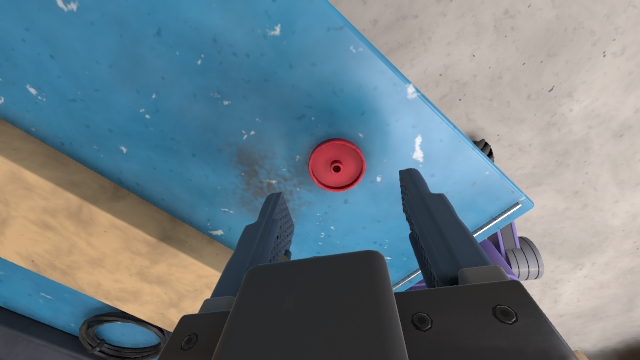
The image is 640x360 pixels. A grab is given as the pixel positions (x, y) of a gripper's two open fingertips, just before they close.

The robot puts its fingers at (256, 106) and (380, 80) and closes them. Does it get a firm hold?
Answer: No

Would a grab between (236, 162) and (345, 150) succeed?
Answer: No

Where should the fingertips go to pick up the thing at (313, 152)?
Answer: [[294, 164], [379, 163]]

